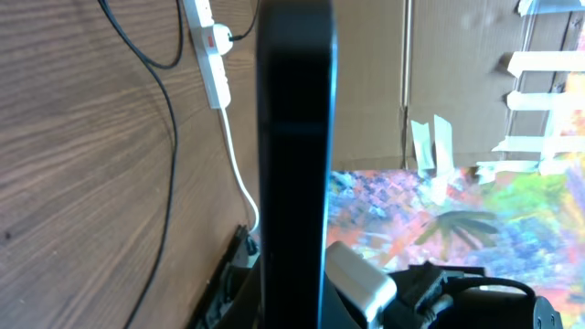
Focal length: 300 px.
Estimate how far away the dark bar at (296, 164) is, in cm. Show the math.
Real span ≈ 1.3 cm
Opposite edges: (259, 164), (330, 164)
Span in pixels = 330 - 259 = 71 px
Depth = focal length · real span / span in pixels = 300 · 1.3 / 71 = 5.5 cm
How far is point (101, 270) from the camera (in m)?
0.323
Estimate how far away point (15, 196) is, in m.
0.244
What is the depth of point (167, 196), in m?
0.444
